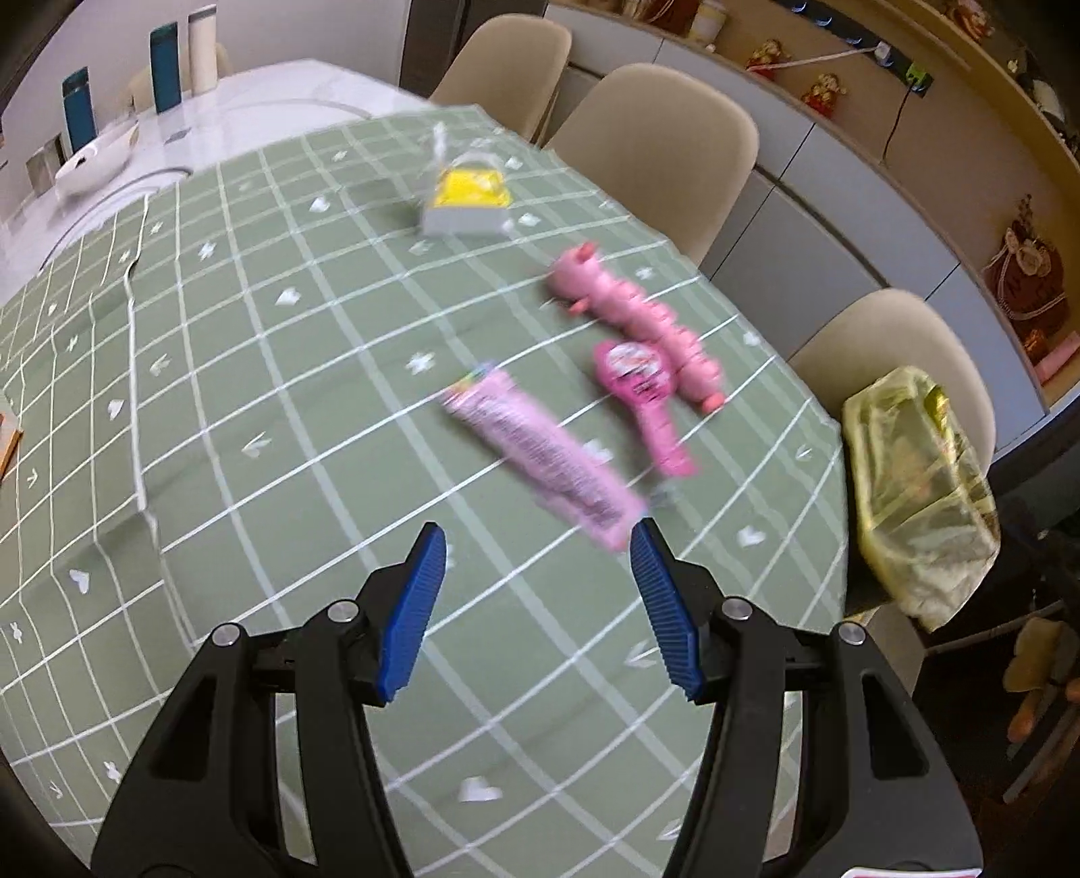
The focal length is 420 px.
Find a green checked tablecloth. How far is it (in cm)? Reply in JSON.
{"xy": [269, 405], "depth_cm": 18.6}
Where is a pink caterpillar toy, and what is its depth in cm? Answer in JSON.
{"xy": [627, 311], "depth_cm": 25.7}
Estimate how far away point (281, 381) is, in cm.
19.4
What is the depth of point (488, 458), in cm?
20.5
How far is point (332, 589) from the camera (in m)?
0.156
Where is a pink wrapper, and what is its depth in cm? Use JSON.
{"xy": [540, 459], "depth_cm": 20.2}
